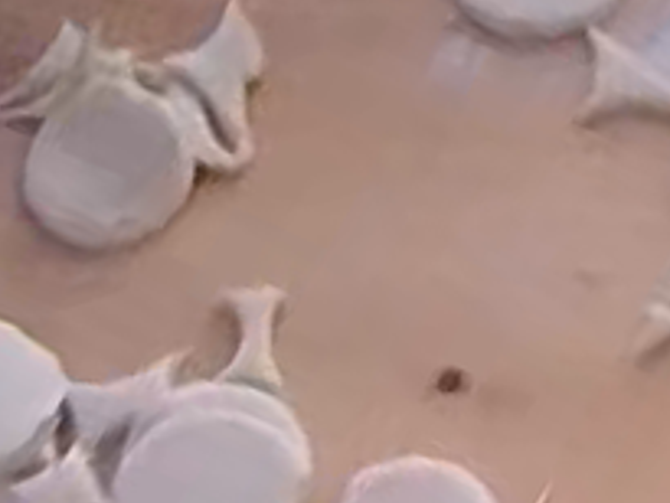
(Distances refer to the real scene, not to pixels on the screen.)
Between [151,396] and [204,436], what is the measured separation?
3.5cm

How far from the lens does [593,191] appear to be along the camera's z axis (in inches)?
31.20

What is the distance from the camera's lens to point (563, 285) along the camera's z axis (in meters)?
0.78

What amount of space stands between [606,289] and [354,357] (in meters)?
0.10

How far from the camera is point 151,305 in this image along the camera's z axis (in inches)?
31.55

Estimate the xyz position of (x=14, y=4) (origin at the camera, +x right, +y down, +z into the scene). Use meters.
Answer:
(-0.141, -0.109, 0.882)

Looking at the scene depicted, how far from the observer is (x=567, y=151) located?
0.81 metres

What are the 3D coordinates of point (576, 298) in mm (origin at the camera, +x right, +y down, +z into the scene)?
(96, 19, 771)

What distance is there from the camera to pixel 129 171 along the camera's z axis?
0.83 meters

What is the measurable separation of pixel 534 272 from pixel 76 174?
0.651 ft

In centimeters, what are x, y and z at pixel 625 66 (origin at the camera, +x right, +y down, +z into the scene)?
(12.3, -7.9, 82.0)

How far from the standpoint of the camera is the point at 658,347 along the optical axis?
75.3 cm

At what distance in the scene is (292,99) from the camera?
0.84 m

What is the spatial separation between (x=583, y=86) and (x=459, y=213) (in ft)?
0.27

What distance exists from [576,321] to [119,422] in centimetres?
18.1

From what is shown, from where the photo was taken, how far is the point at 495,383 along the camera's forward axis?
76.0 cm

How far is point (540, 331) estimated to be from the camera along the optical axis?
767 mm

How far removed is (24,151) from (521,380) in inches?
9.39
